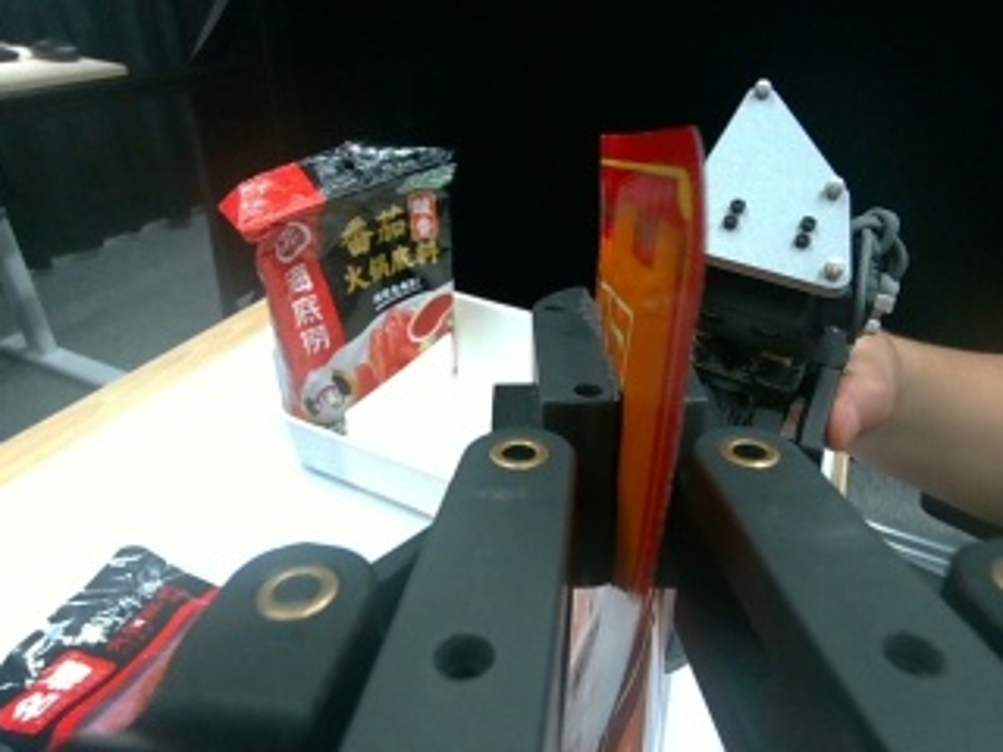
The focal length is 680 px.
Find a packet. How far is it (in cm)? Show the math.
Pixel: (343, 220)
Edges: (326, 152), (397, 369)
Span in pixels = √((397 − 326)² + (369 − 152)²) = 228 px
Actual span ≈ 15.2 cm
Distance from the camera = focal length × actual span ÷ span in pixels = 680 × 15.2 ÷ 228 = 45.3 cm
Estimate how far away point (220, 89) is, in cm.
137.8
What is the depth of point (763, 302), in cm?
21.9
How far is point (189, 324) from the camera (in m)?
1.971
